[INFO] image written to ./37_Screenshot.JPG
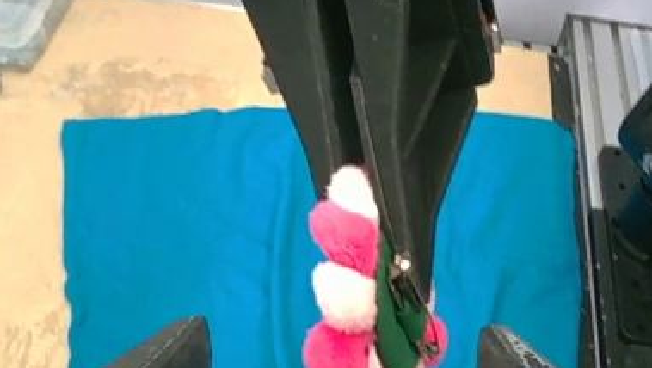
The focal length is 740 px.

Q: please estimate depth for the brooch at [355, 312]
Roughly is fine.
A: Estimated at 17 cm.
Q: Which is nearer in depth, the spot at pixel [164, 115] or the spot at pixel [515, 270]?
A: The nearer one is the spot at pixel [515, 270].
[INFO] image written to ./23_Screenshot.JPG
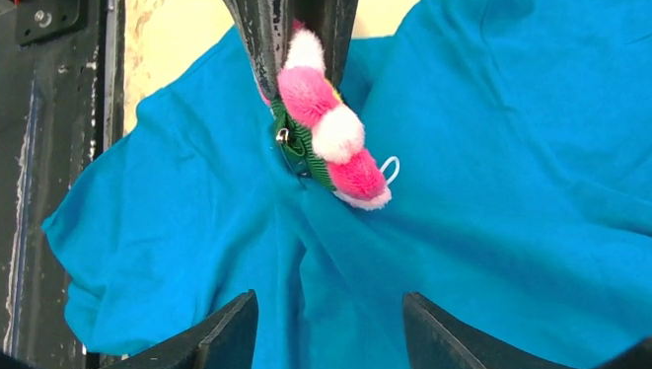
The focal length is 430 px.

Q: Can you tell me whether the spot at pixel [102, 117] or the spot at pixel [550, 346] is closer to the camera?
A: Pretty sure it's the spot at pixel [550, 346].
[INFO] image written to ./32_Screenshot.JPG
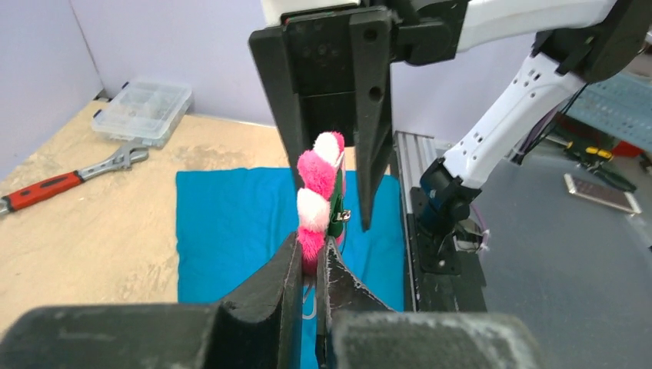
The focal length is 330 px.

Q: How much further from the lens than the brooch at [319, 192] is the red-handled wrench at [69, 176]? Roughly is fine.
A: About 45 cm further away.
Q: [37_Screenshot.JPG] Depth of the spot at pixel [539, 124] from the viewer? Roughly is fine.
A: Close to 68 cm.
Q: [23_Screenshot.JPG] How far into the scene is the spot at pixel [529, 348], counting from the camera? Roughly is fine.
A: 20 cm, roughly.
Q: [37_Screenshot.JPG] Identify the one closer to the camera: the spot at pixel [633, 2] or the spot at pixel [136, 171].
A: The spot at pixel [136, 171] is closer.
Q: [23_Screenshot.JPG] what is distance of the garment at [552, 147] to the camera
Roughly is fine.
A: Roughly 22 cm.
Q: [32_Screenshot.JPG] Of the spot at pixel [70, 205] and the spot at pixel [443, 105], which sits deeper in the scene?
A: I think the spot at pixel [443, 105].
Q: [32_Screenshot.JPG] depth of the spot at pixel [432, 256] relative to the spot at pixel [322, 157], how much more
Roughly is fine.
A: The spot at pixel [432, 256] sits 45 cm further back.
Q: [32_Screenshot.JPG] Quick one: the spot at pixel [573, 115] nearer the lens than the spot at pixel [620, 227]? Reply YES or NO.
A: NO
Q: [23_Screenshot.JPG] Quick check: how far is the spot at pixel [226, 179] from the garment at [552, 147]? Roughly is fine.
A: About 19 cm.
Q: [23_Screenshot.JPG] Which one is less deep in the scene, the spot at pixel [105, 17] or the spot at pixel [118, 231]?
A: The spot at pixel [118, 231] sits closer.
